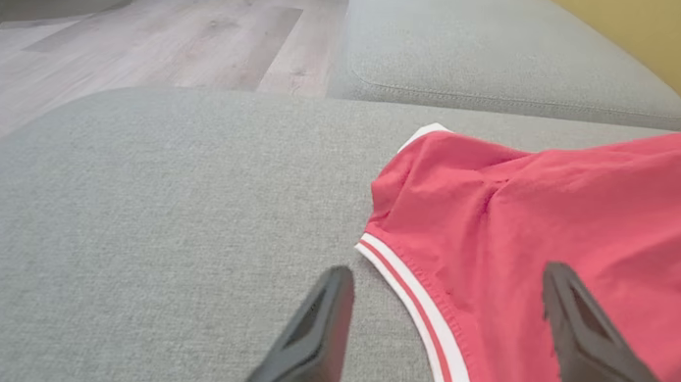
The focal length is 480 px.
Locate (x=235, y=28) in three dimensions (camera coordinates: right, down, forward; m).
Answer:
(-0.388, -0.618, 2.020)

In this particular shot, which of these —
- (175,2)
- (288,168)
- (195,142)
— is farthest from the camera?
(175,2)

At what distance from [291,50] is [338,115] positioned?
1.466 m

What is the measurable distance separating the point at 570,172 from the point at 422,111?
0.250 m

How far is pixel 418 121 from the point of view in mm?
441

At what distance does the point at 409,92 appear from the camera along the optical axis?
25.19 inches

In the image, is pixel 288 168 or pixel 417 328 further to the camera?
pixel 288 168

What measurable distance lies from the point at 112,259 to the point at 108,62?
151.8 cm

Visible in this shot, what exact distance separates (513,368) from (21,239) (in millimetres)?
267

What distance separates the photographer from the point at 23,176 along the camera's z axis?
35.5cm

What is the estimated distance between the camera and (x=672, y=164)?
225 millimetres

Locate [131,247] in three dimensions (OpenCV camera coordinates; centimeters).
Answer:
(-10.9, 3.1, 28.1)

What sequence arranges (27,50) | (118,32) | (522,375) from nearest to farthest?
(522,375) → (27,50) → (118,32)

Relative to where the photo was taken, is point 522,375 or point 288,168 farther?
point 288,168

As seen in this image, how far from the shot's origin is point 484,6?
3.216 ft

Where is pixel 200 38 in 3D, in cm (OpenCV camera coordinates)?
(-47.5, -53.1, 187.1)

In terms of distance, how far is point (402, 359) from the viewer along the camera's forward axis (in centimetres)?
21.2

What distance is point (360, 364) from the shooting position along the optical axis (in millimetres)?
211

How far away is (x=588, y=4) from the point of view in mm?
1162

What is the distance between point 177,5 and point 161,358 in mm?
2299

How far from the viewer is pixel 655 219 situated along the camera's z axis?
0.730 ft

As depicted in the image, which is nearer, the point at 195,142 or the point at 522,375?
the point at 522,375

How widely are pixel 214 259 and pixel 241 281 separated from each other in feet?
0.079
